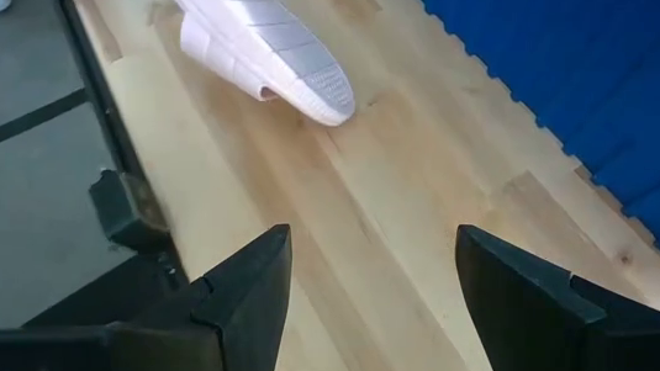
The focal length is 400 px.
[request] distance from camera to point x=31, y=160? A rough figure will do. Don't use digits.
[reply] one hundred thirty-four centimetres
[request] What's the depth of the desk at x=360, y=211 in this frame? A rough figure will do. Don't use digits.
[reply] thirty-two centimetres
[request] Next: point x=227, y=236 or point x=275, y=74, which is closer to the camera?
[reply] point x=275, y=74
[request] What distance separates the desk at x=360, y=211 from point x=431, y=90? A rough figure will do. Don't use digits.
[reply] thirteen centimetres
